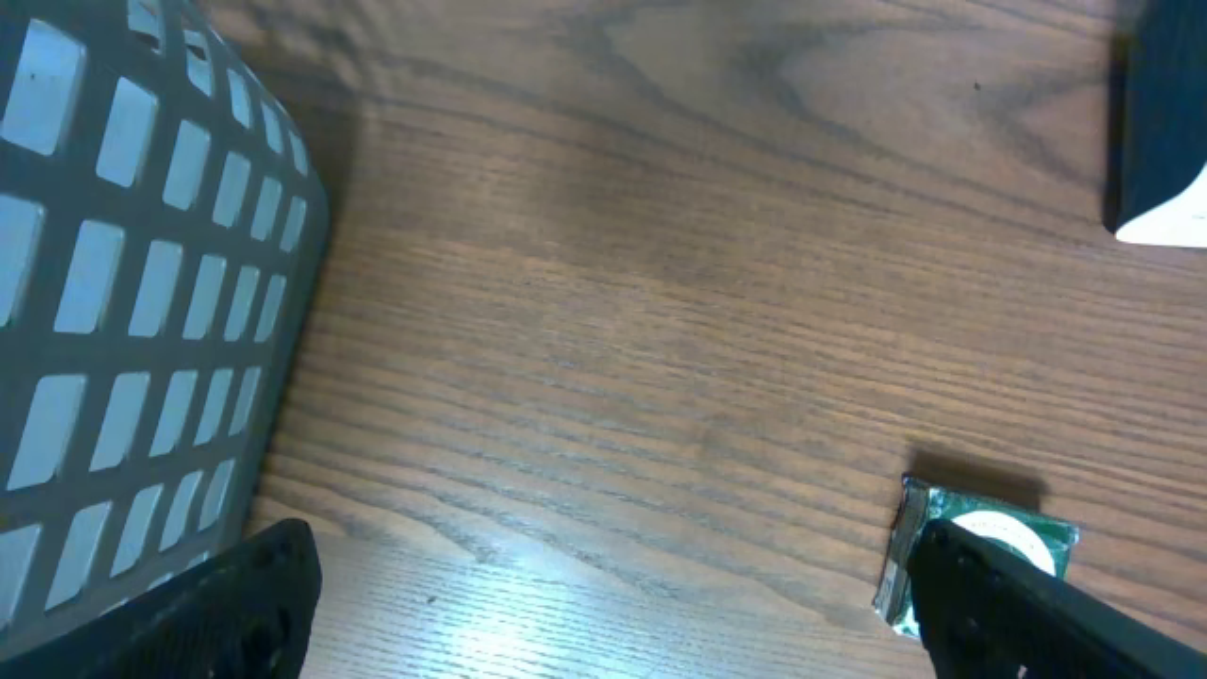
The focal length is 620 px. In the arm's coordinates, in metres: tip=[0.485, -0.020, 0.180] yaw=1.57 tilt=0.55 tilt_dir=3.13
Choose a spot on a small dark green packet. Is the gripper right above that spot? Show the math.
Small dark green packet: pixel (1038, 536)
Where the gripper would land: (602, 451)
Offset right in the image ≈ 0.178 m
Offset up in the image ≈ -0.030 m
Image right, in the arm's axes = (cos(yaw), sin(yaw)) = (cos(1.57), sin(1.57)) = (0.001, 1.000)
Image up, in the arm's axes = (-sin(yaw), cos(yaw)) = (-1.000, 0.001)
Move = offset right × image right + offset up × image up = 0.178 × (0.001, 1.000) + (-0.030) × (-1.000, 0.001) = (0.030, 0.178) m
Target = tip + move = (0.485, -0.020) + (0.030, 0.178) = (0.515, 0.158) m
Length of the move = √(0.030² + 0.178²) = 0.181 m
Lined up (within 0.02 m)? 0.181 ≥ 0.02, so no
